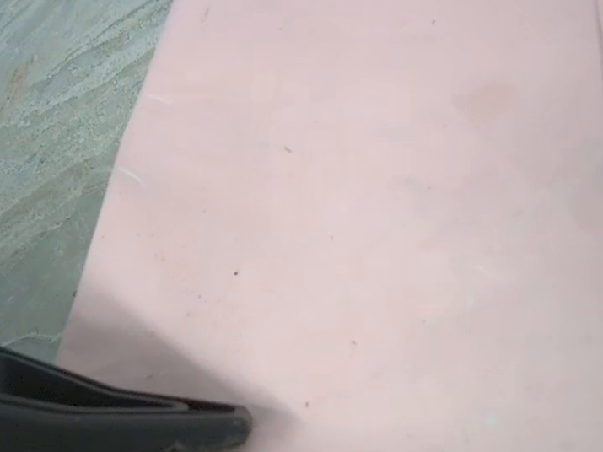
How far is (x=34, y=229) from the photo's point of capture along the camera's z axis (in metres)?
0.309

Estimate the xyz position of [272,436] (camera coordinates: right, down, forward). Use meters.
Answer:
(-0.006, 0.040, 0.109)

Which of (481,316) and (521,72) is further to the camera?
(521,72)

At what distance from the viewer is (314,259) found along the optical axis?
131 mm

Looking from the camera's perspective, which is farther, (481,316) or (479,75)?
(479,75)

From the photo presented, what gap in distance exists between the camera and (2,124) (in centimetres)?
38.6

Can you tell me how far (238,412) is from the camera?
109 millimetres

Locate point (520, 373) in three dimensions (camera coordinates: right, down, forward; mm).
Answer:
(37, 24, 97)

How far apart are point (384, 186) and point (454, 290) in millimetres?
32

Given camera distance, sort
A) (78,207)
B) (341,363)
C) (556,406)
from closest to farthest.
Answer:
(556,406) → (341,363) → (78,207)

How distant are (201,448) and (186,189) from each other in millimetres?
79

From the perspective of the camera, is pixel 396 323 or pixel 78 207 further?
pixel 78 207

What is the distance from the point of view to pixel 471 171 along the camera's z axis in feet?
0.412

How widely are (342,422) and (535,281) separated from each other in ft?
0.141

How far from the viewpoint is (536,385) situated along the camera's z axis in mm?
95

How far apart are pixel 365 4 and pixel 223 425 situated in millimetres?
120

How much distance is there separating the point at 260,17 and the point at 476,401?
0.446 feet

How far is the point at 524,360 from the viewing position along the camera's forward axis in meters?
0.098

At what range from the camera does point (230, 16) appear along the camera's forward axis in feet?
0.644

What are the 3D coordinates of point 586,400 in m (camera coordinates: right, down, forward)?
(0.045, 0.026, 0.090)

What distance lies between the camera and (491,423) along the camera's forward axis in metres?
0.094

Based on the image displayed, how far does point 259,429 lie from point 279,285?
33 mm

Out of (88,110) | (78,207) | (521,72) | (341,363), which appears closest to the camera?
(341,363)
